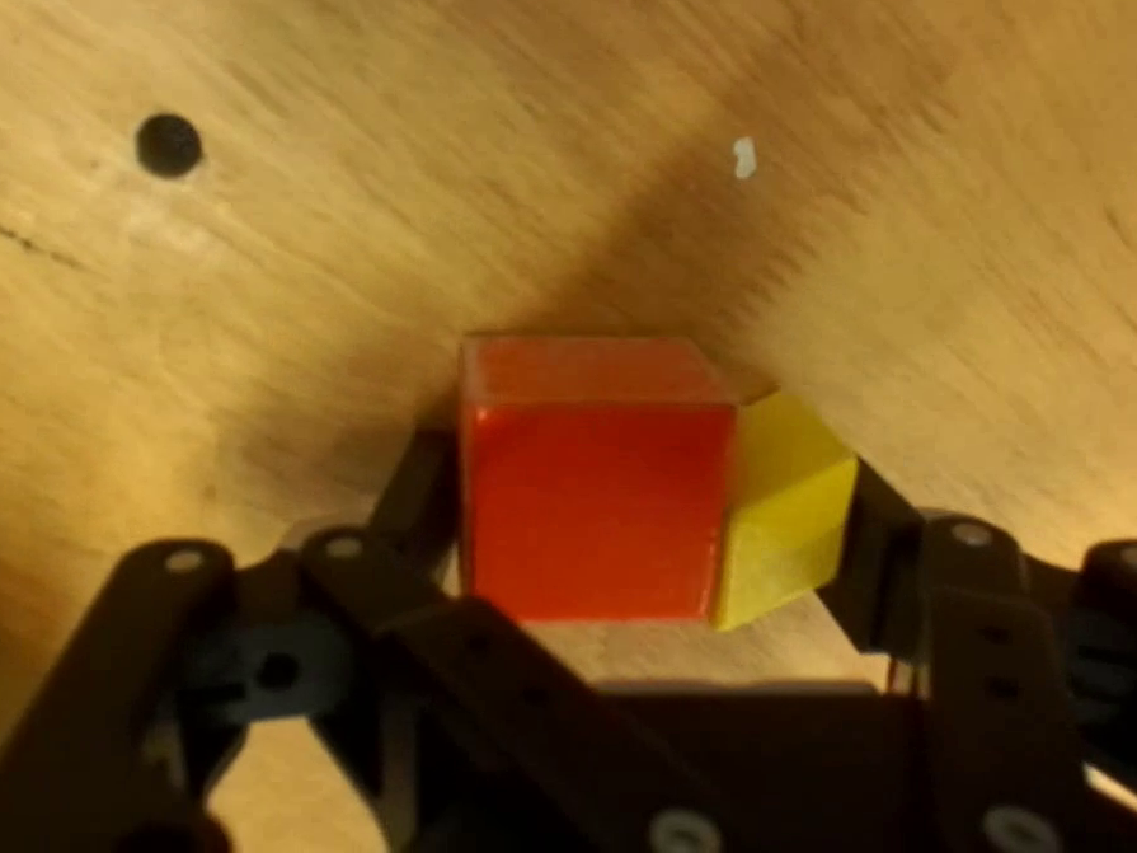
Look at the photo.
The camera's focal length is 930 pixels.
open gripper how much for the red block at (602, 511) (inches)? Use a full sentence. Side to side, the width of the red block at (602, 511) is about 1.5 inches.
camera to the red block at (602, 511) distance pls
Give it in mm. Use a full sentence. The red block at (602, 511) sits 133 millimetres from the camera.
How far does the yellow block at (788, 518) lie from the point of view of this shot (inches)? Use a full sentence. From where the picture was taken, the yellow block at (788, 518) is about 5.4 inches away.
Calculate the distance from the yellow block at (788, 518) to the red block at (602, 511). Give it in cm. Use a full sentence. The 3D distance between the yellow block at (788, 518) and the red block at (602, 511) comes to 2.8 centimetres.
